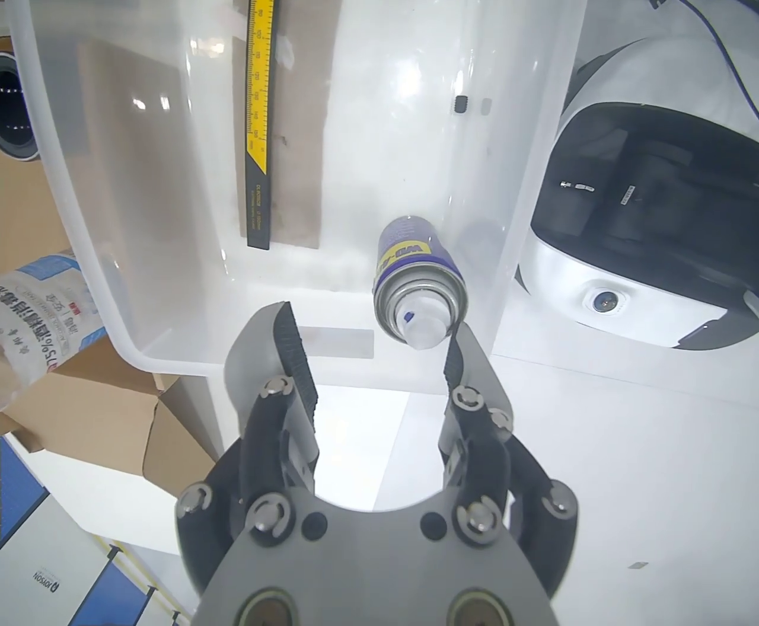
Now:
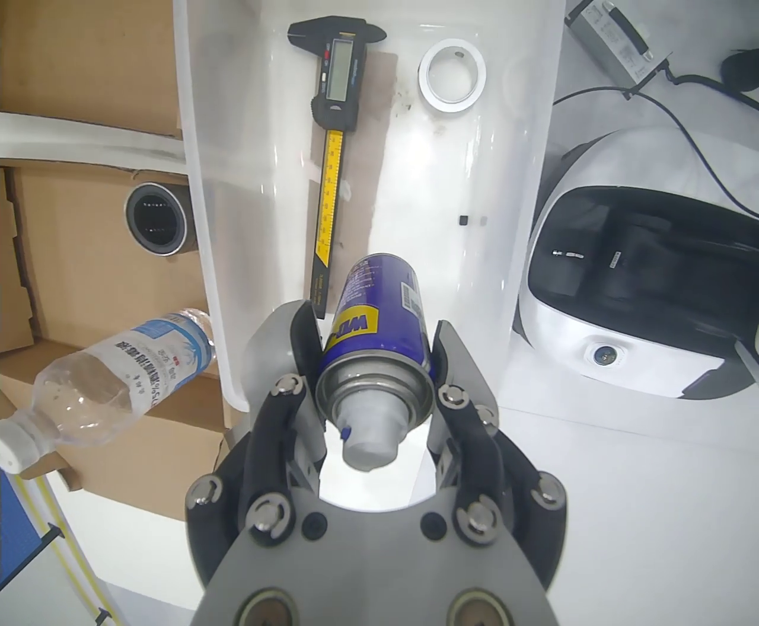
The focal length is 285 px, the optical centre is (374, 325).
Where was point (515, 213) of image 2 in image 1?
[543, 55]
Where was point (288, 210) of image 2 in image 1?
[207, 91]
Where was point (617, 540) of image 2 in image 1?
[592, 478]
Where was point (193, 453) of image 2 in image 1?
[133, 416]
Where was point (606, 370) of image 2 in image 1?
[605, 317]
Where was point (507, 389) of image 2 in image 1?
[497, 336]
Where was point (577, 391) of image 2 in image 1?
[568, 338]
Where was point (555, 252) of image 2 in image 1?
[563, 184]
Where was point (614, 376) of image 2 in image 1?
[611, 324]
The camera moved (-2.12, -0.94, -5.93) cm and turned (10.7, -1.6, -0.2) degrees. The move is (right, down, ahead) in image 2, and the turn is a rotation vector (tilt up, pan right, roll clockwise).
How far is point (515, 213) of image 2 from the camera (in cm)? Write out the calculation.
In image 1: (543, 55)
Lens distortion: too large to triangulate
Depth ~ 16.2 cm
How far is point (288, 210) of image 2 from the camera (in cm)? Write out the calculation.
In image 1: (207, 91)
Lens distortion: too large to triangulate
Depth ~ 25.3 cm
